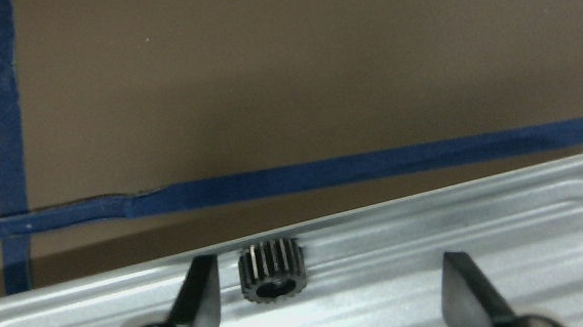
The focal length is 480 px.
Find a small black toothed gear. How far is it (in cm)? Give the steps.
Position in the image: (272, 264)
Opposite edges: (240, 276), (304, 264)
Size in the image = √((304 - 240)² + (276 - 264)²) = 65 px
Physical size ≈ 2.1 cm
Distance from the camera = focal length × physical size / size in the image = 480 × 2.1 / 65 = 15.5 cm
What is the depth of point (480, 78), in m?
0.185
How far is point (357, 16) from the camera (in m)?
0.188
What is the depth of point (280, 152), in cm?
17.9
